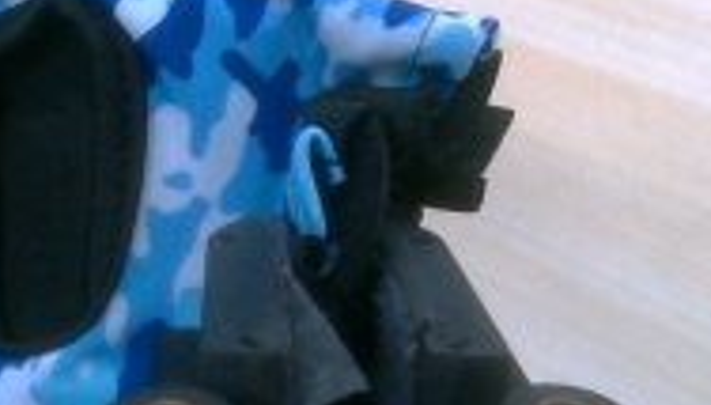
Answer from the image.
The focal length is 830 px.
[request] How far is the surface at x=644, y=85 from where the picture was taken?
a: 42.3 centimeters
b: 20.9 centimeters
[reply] b
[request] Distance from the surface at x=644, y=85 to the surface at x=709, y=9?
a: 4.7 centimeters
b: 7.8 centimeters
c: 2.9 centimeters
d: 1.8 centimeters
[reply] c
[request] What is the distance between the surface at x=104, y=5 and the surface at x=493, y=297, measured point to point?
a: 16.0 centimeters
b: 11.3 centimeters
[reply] b
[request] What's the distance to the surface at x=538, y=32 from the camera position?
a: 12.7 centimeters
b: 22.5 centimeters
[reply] b
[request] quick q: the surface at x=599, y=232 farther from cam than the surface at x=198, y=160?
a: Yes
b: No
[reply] a
